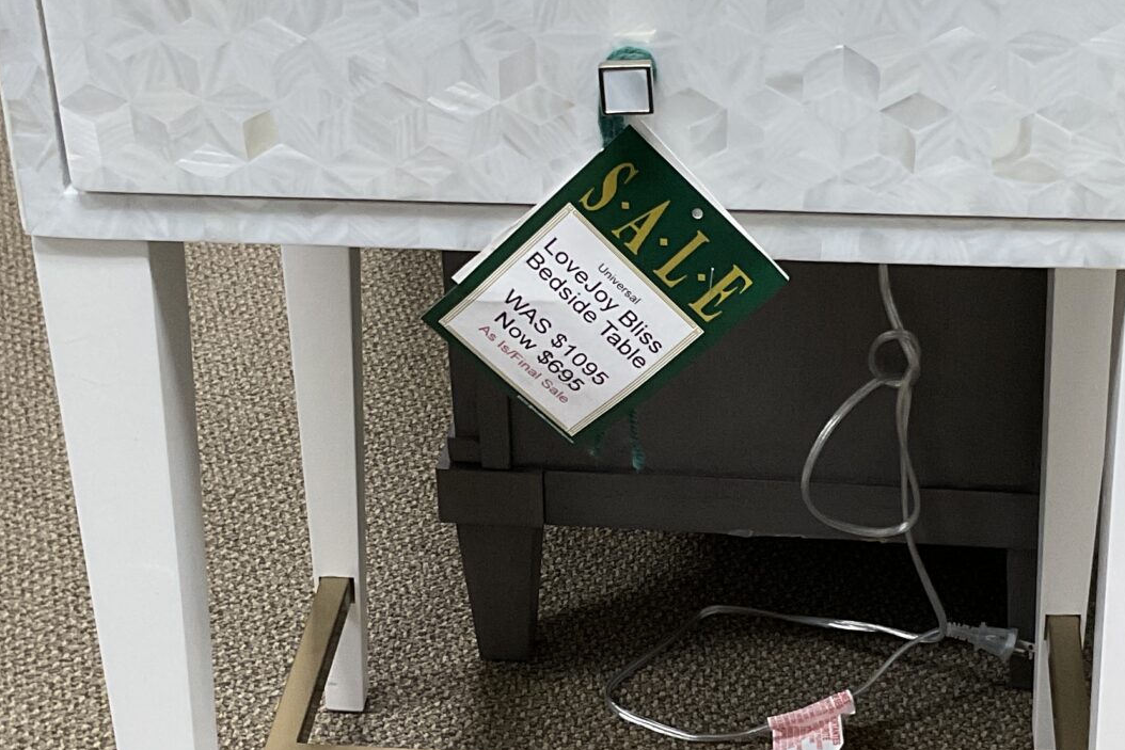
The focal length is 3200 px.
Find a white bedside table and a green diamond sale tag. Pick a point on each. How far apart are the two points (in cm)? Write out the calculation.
White bedside table: at (814, 54), depth: about 119.8 cm
Green diamond sale tag: at (606, 287), depth: about 124.5 cm
Offset across the image: about 11.6 cm
Depth offset = 124.5 - 119.8 = 4.7 cm
Total distance = sqrt(offset across the image^2 + depth offset^2) = sqrt(11.6^2 + 4.7^2) = 12.5 cm
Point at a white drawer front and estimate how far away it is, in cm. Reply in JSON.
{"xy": [718, 21], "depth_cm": 119.6}
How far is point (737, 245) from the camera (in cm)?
123.8
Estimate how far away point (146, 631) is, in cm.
135.6
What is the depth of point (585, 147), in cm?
122.5
